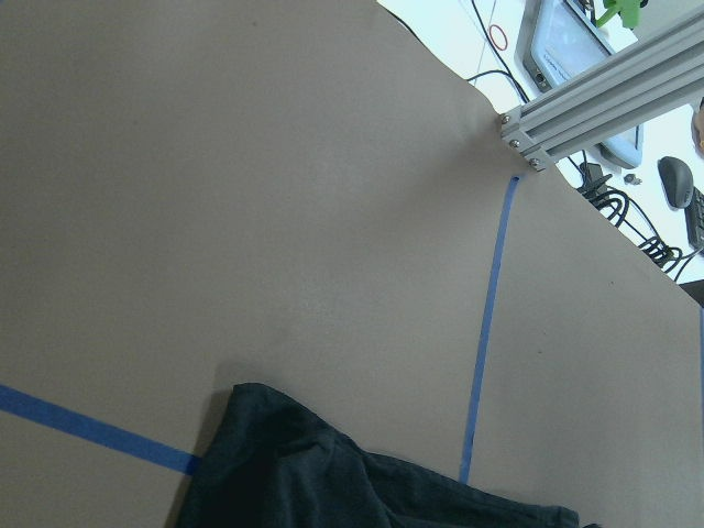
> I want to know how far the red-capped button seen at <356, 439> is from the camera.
I don't see a red-capped button.
